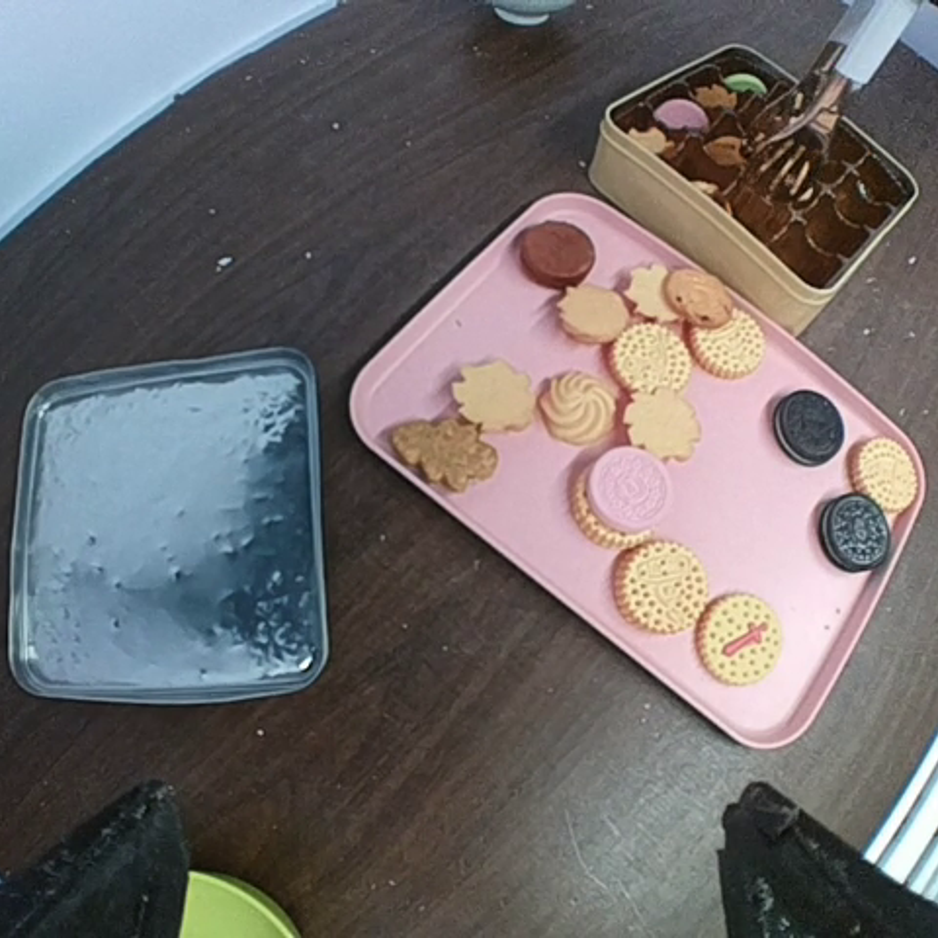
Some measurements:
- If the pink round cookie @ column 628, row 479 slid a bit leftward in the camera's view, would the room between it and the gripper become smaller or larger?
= smaller
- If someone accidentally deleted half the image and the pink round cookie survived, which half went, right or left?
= left
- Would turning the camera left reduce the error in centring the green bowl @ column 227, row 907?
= yes
